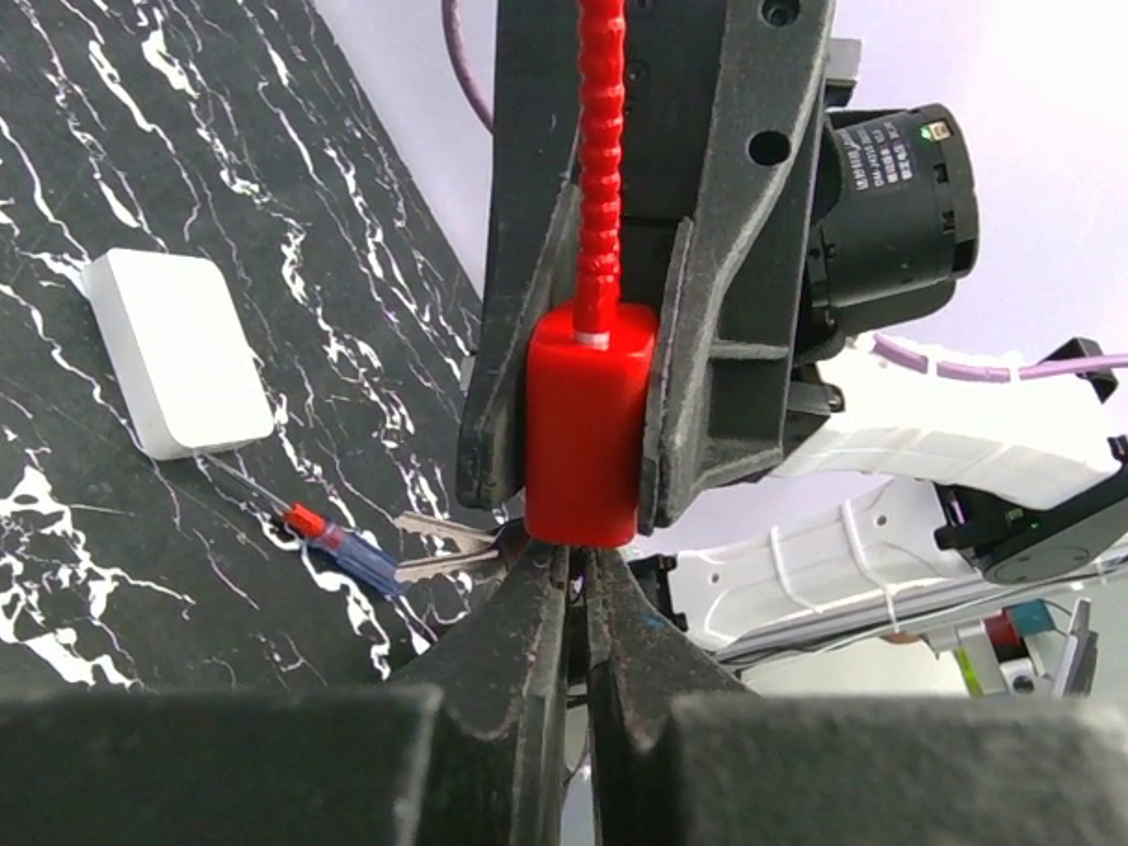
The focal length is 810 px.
Q1. Longest visible extent of the white box?
a) 380 mm b) 201 mm c) 106 mm d) 56 mm
A1. c)

Q2. Do you know how wide the white box is?
a) 159 mm b) 348 mm c) 72 mm
A2. c)

Q3. need width of the red block
A3. 16 mm

Q4. Say the depth of the screwdriver.
a) 488 mm b) 1032 mm c) 230 mm d) 109 mm
A4. a)

